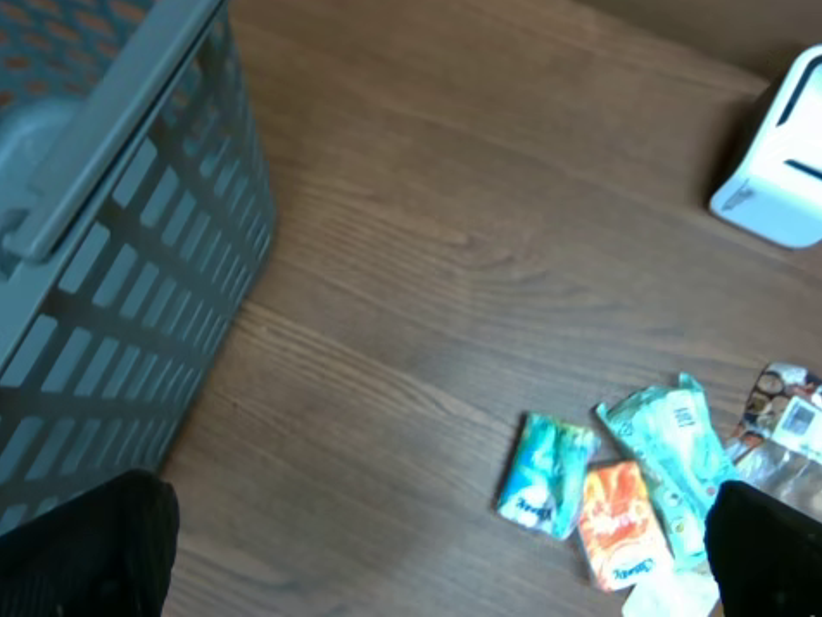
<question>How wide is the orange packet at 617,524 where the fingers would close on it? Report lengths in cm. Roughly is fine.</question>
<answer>5 cm.</answer>
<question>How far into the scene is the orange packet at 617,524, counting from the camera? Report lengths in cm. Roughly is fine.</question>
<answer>38 cm.</answer>
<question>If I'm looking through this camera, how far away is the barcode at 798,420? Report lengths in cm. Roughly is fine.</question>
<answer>40 cm.</answer>
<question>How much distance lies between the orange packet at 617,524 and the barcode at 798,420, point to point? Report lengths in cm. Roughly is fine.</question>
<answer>16 cm.</answer>
